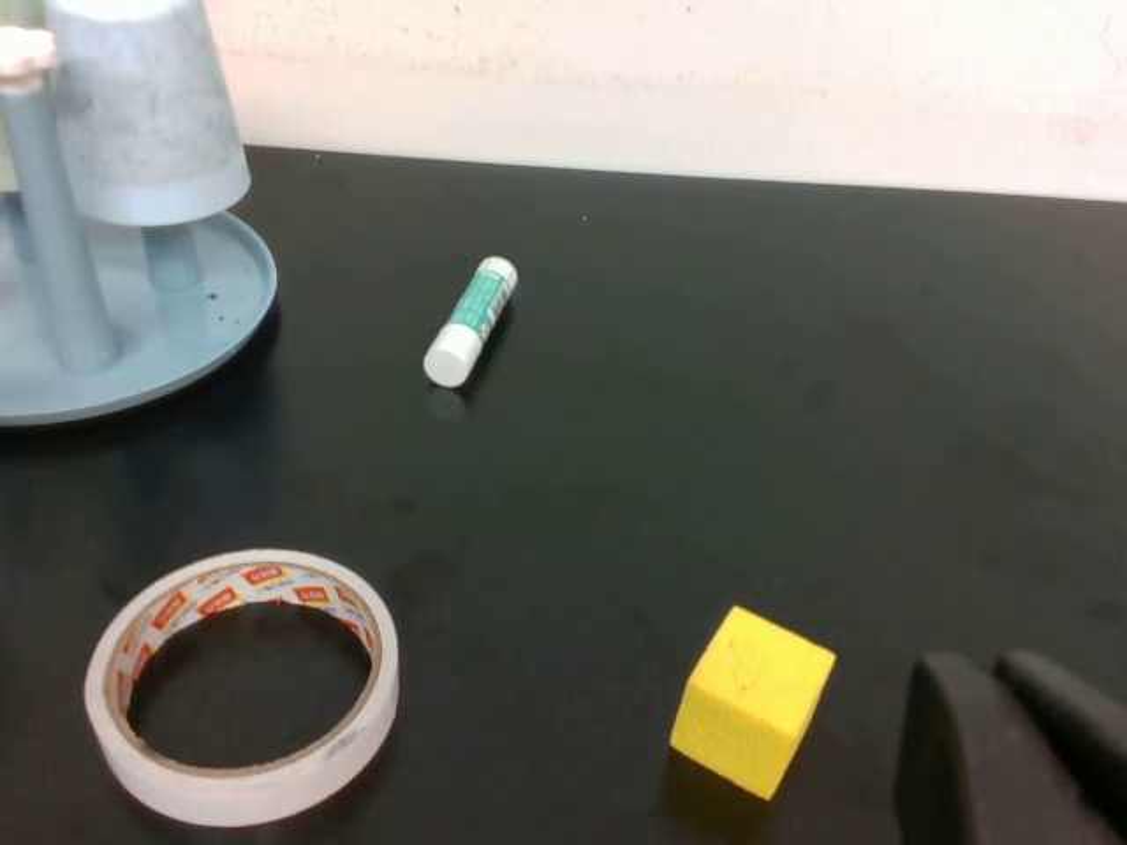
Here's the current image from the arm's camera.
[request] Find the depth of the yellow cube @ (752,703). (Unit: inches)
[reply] Roughly 13.1 inches from the viewpoint.
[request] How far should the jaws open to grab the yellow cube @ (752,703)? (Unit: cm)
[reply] About 3.8 centimeters, judging by the image.
